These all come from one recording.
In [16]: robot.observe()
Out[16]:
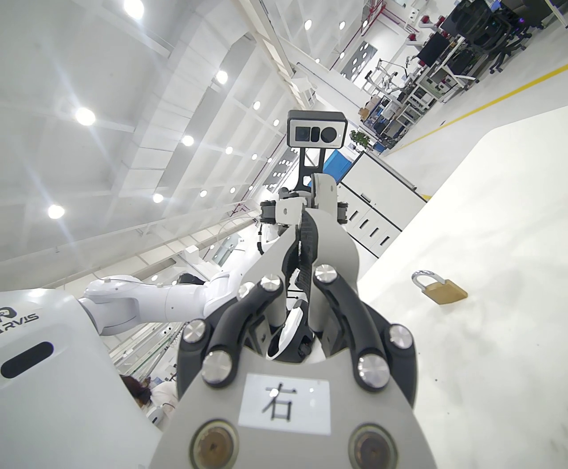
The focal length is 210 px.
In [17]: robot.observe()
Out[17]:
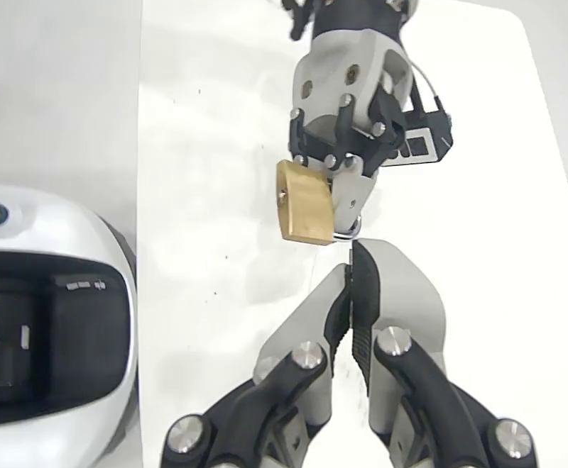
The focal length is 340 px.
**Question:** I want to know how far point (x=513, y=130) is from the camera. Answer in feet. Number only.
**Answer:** 1.6

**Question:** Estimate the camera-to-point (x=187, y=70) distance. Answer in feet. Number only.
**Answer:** 1.5

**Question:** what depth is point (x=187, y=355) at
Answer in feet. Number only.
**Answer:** 1.2

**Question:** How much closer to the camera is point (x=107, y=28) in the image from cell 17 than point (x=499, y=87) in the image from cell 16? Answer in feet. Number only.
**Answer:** 3.9

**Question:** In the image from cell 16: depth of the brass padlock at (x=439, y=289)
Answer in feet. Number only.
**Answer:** 0.9

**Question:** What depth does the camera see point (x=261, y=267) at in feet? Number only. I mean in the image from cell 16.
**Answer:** 0.3

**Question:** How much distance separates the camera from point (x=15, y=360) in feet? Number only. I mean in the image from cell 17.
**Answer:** 2.4

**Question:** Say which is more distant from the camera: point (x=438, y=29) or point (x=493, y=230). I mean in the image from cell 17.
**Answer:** point (x=438, y=29)

